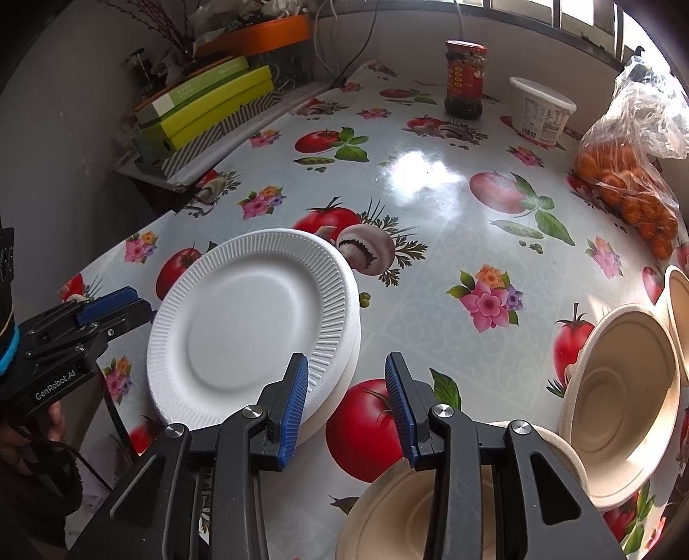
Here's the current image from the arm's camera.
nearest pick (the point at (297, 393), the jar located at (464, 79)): point at (297, 393)
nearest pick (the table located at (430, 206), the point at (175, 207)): table located at (430, 206)
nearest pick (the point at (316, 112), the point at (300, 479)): point at (300, 479)
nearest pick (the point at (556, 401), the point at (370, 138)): point at (556, 401)
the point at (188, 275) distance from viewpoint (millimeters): 210
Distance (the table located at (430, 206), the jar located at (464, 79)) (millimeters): 262
